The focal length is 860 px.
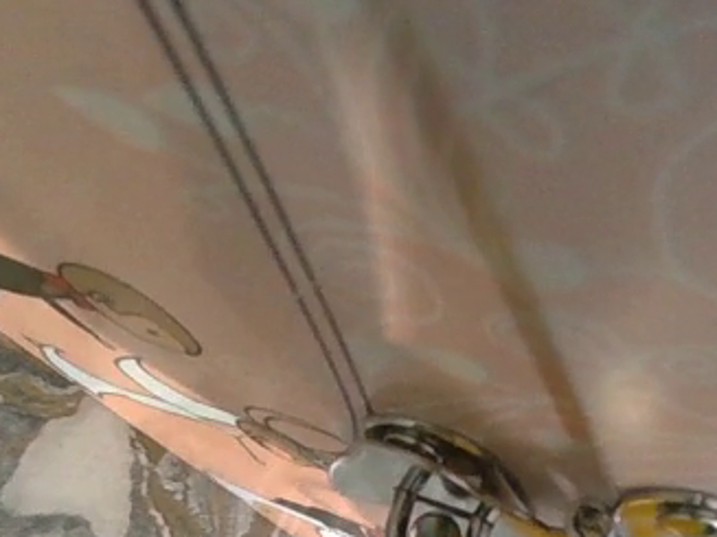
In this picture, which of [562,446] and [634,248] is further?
[562,446]

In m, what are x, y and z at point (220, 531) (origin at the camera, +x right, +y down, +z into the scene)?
(-0.022, 0.041, 0.134)

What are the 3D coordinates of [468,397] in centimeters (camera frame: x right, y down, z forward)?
(0.8, 1.0, 6.2)

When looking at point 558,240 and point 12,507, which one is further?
point 12,507

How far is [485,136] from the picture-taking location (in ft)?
0.130

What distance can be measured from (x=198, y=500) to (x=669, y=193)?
0.105 m

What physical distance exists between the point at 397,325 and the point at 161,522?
7.9 centimetres

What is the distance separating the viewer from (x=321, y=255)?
53 mm

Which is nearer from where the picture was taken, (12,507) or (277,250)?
(277,250)

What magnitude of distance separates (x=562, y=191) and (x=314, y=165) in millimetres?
13

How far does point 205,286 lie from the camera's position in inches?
2.49

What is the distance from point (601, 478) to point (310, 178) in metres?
0.035

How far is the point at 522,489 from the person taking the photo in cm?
7.3

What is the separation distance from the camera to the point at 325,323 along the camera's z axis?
6.1cm

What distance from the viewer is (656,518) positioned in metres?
0.063

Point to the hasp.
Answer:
(586, 529)

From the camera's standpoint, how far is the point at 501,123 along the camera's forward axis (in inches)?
1.53

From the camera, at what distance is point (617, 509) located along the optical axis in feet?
0.219
